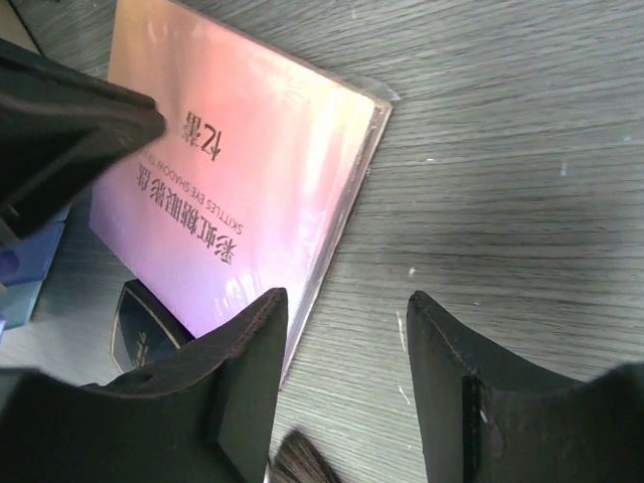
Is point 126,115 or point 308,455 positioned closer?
point 126,115

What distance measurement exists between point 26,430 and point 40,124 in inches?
5.97

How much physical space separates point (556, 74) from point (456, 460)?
108 millimetres

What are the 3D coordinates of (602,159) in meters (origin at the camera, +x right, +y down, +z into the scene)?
(0.079, -0.023, 0.117)

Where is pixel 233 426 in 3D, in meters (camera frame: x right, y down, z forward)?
(-0.017, 0.035, 0.084)

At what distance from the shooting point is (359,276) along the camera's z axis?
17.6 cm

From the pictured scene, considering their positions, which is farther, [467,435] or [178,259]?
[178,259]

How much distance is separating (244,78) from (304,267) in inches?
3.30

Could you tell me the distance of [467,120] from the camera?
140 millimetres

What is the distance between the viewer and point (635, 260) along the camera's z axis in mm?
115

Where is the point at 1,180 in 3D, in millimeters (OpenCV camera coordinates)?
(-112, -21, 160)

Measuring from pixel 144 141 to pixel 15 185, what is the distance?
2.25 inches

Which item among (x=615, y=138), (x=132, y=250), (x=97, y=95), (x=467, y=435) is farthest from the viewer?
(x=132, y=250)

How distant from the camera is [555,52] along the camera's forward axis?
4.76 inches

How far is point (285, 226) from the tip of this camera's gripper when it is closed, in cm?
5.1

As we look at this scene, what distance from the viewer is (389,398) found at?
17.6cm

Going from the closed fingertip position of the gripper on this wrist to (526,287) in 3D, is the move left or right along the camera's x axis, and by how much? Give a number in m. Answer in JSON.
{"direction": "right", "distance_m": 0.058}

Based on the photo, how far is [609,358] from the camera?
12.3 cm

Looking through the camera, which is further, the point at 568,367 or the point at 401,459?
the point at 401,459

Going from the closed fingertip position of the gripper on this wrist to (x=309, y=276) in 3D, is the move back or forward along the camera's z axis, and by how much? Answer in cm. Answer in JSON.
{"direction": "forward", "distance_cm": 3.6}

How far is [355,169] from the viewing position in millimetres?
165

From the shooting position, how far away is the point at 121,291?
28.8cm

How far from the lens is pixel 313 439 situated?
0.207 metres

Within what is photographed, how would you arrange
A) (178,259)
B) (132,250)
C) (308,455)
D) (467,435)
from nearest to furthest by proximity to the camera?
1. (467,435)
2. (308,455)
3. (178,259)
4. (132,250)

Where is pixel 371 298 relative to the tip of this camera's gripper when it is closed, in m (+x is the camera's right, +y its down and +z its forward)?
(0.012, 0.003, 0.025)

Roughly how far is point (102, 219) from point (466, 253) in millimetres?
236

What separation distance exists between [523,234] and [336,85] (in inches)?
3.37
